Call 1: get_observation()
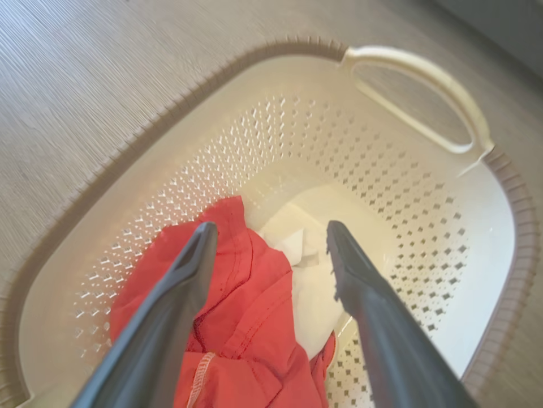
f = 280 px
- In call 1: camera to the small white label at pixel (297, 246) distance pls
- 30.1 centimetres.
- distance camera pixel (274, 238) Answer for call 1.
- 30.4 centimetres.
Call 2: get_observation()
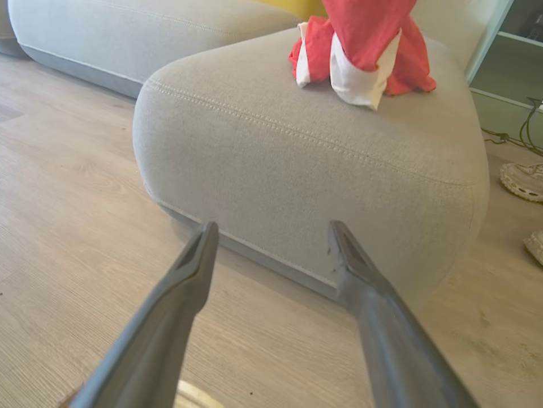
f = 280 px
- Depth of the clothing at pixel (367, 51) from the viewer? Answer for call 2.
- 30.6 centimetres.
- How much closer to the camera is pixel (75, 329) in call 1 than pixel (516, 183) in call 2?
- 77.7 centimetres.
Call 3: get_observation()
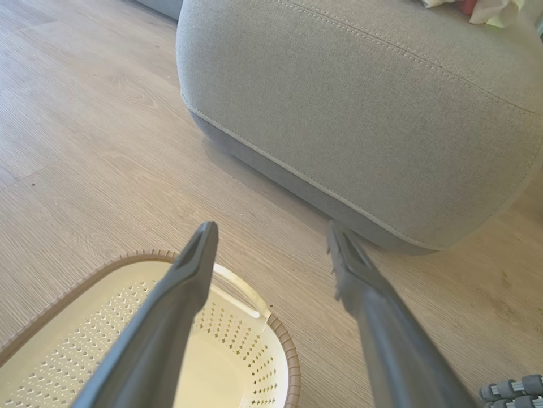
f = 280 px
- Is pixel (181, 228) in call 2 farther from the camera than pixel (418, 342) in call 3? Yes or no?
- Yes.
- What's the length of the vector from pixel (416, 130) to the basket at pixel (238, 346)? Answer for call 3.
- 35.0 centimetres.
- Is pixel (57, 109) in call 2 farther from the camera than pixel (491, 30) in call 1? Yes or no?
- Yes.
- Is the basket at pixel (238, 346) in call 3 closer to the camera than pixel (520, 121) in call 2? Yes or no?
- Yes.
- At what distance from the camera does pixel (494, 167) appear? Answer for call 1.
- 16.7 centimetres.
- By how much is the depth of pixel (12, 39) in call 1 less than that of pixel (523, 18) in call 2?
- 69.3 centimetres.
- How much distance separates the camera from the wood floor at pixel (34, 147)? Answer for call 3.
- 56.3 centimetres.
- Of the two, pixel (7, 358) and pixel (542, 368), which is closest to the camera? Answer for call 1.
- Pixel (7, 358).
